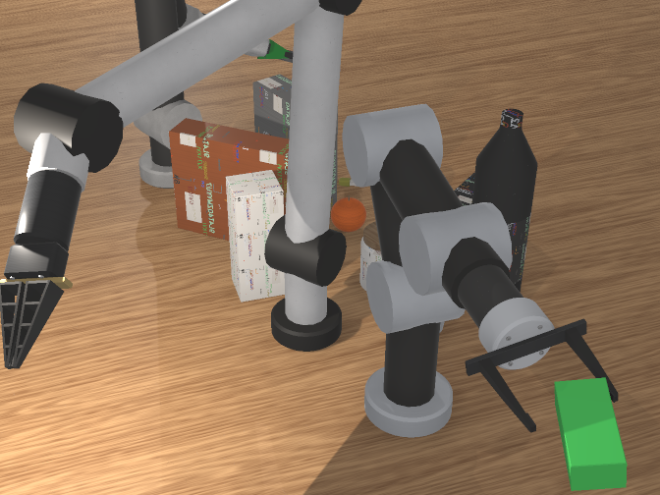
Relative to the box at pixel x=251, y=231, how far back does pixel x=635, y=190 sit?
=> Approx. 1.2 ft.
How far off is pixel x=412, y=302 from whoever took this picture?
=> Approx. 3.9 ft.
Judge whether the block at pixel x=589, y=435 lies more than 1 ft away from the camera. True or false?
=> True.
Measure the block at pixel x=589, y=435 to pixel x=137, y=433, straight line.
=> Approx. 2.2 ft.
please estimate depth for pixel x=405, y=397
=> Approx. 4.3 ft.
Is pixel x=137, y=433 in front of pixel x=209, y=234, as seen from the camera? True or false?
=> True.
